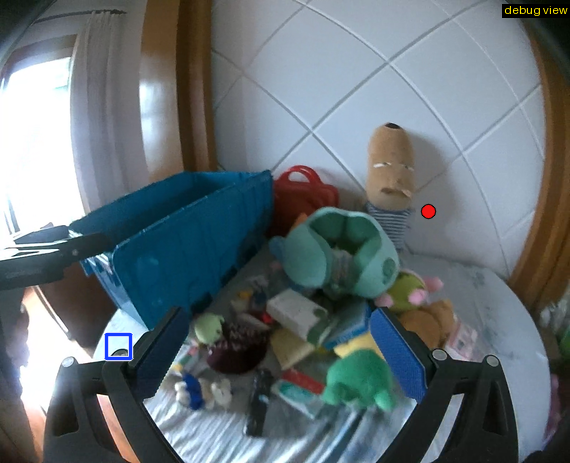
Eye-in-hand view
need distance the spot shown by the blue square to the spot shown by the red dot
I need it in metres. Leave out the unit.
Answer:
1.146
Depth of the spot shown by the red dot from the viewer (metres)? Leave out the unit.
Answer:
0.723
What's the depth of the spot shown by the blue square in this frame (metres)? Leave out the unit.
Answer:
0.426
